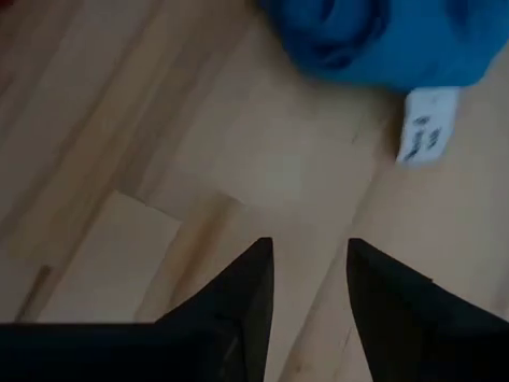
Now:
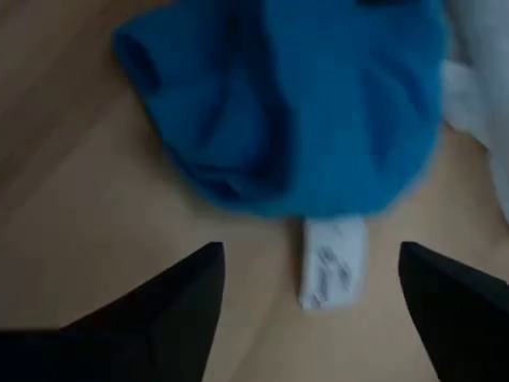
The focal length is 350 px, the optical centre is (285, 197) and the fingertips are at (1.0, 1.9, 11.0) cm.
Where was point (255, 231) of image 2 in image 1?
[361, 109]
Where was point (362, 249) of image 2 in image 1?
[451, 114]
